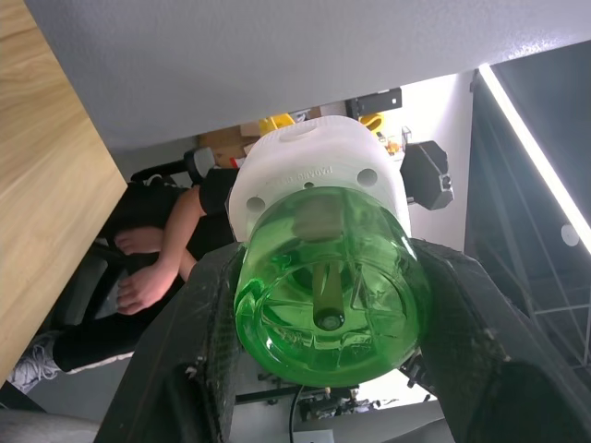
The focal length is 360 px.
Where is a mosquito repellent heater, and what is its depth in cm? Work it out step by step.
Location: (318, 170)
Endpoints: (289, 126), (351, 384)
Apparent size = √((351 - 289)² + (384 - 126)²) = 265 px
Real size ≈ 7.7 cm
Distance = focal length × real size / apparent size = 360 × 7.7 / 265 = 10.5 cm
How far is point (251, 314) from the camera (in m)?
0.08
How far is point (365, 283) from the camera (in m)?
0.07
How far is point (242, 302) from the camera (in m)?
0.08
